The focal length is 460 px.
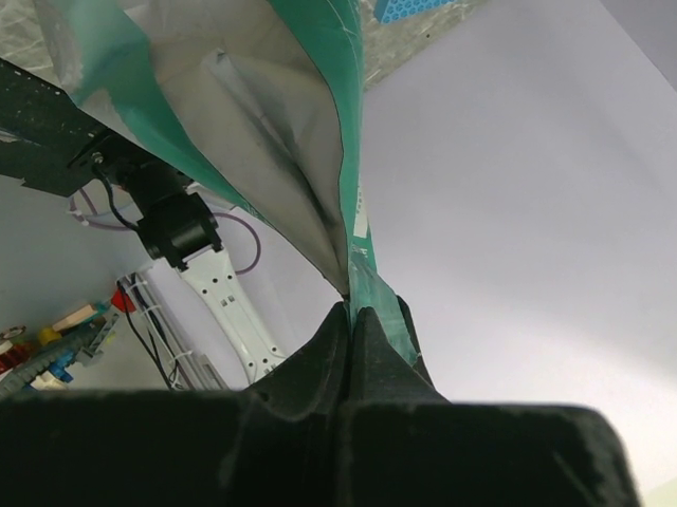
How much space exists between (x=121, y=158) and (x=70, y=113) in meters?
0.090

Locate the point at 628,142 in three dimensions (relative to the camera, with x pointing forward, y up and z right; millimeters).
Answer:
(755, 196, 509)

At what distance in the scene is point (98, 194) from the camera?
619mm

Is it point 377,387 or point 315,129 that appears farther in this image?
point 315,129

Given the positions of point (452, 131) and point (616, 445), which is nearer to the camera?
point (616, 445)

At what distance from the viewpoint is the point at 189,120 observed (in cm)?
14.6

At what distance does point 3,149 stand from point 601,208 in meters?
0.838

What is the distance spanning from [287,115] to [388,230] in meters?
0.715

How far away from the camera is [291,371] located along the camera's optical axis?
0.090m

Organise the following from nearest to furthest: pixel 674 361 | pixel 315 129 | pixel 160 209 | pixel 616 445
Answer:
pixel 616 445 → pixel 315 129 → pixel 160 209 → pixel 674 361

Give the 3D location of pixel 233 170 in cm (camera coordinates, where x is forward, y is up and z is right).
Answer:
(14.3, 2.5, -3.2)

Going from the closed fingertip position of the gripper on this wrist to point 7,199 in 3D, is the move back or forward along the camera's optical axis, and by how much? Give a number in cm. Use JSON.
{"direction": "forward", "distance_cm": 38.7}

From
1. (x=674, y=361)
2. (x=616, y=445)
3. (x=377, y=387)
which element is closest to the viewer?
(x=616, y=445)

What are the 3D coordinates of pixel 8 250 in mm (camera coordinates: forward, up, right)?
(621, 3, -423)

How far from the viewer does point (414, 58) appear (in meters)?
0.825

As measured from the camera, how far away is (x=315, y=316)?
2.817 feet

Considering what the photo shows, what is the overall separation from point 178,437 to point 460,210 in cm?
82.0

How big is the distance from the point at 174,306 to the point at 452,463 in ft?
3.145

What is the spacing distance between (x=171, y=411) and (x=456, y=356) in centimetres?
82.4

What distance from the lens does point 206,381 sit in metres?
0.891

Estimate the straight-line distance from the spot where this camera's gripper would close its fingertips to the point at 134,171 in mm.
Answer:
522

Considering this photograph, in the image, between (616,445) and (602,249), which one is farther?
(602,249)

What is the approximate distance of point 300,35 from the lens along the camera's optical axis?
0.132 meters

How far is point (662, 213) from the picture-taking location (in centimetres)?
73.9

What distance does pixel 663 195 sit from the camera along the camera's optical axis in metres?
0.740

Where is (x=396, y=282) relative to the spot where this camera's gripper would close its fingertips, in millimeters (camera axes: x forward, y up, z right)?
(685, -35, 101)

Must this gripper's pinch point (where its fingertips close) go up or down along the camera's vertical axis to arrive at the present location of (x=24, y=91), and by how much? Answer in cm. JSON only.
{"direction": "up", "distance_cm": 16.3}
